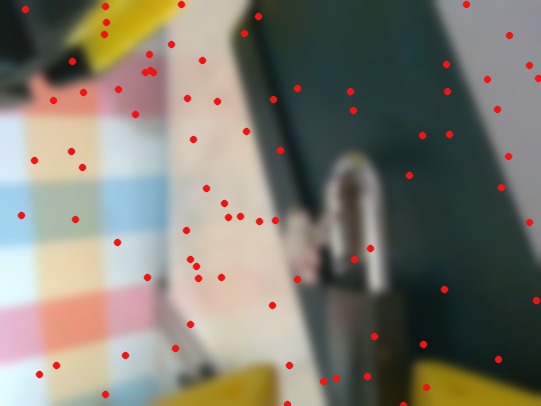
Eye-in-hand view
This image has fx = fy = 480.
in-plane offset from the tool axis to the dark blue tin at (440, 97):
0.019 m to the right and 0.050 m up
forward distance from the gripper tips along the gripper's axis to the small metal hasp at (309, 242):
0.045 m
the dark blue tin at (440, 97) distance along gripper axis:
0.029 m
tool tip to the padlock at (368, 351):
0.008 m
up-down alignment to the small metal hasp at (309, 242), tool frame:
0.006 m up
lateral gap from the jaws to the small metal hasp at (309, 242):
0.009 m to the left
